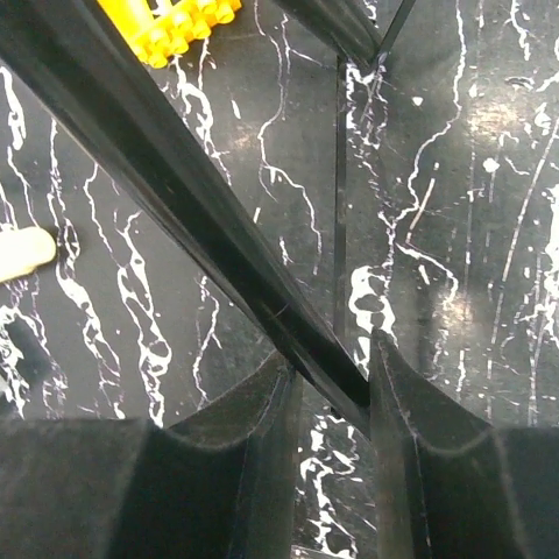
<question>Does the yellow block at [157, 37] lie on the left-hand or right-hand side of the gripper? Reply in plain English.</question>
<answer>Left for the yellow block at [157, 37].</answer>
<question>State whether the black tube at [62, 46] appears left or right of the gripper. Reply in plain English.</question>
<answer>Left, that's it.</answer>
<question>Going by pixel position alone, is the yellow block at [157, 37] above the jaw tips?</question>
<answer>Yes.</answer>
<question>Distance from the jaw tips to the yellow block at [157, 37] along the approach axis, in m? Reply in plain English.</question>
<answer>0.169 m from the fingertips.</answer>
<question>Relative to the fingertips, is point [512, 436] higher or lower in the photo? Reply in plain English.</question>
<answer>Point [512, 436] is lower in the photo.</answer>
